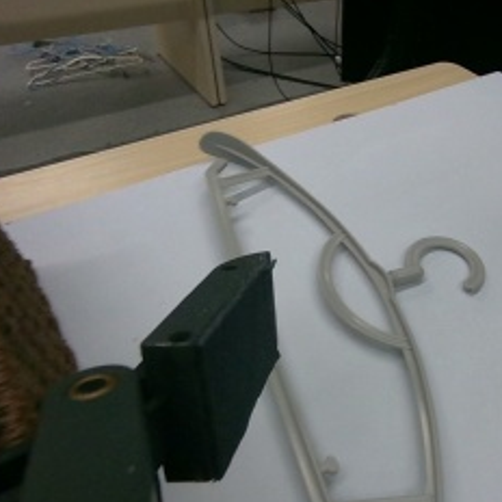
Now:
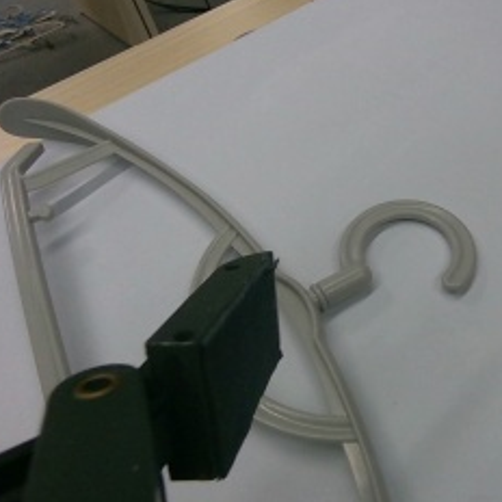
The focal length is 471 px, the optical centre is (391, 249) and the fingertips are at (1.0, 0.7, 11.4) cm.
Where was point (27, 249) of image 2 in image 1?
[221, 219]
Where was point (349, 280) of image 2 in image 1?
[410, 272]
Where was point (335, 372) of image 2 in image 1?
[401, 320]
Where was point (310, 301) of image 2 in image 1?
[389, 279]
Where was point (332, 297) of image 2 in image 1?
[399, 280]
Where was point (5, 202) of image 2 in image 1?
[210, 190]
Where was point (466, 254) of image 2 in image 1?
[479, 271]
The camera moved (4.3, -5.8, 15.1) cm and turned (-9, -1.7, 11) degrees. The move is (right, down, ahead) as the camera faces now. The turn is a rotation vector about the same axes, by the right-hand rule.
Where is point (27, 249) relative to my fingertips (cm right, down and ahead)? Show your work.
Match in image 1: (221, 219)
Lens distortion: small
With the camera's turn undone = (221, 219) rotated by (9, 1.7, -11) degrees = (224, 177)
Shift in x = 224 − 27 = 197 px
Pixels from centre = 224 − 391 = -167 px
Depth = (focal length × move right − pixels from centre × move ahead) / shift = (471 × 4.3 − (-167) × 15.1) / 197 = (2025.3 − (-2521.7)) / 197 = 4547 / 197 = 23.1 cm
Right of the camera ≈ -18.1 cm
Down from the camera ≈ 0.0 cm
From the fingertips = (right, down, depth) − fingertips = (-18.1, 0.0, 23.1) − (1.0, 0.7, 11.4) = (-19.1, -0.7, 11.7) cm
Would the fingertips close on that exact spot? no
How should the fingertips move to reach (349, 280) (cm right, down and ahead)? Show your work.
Match in image 1: (410, 272)
Lens distortion: small
With the camera's turn undone = (410, 272) rotated by (9, 1.7, -11) degrees = (421, 193)
Shift in y = 193 − 280 = -87 px
Pixels from centre = 193 − 249 = -56 px
Depth = (focal length × move down − pixels from centre × move ahead) / shift = (471 × (-5.8) − (-56) × 15.1) / (-87) = (-2731.8 − (-845.6)) / (-87) = -1886.2 / (-87) = 21.7 cm
Right of the camera = (x − centre x) × depth / focal length = (349 − 391) × 21.7 / 471 = -1.9 cm
Down from the camera = (y − centre y) × depth / focal length = (280 − 249) × 21.7 / 471 = 1.4 cm
From the fingertips = (right, down, depth) − fingertips = (-1.9, 1.4, 21.7) − (1.0, 0.7, 11.4) = (-2.9, 0.7, 10.3) cm
Would the fingertips close on that exact spot? no
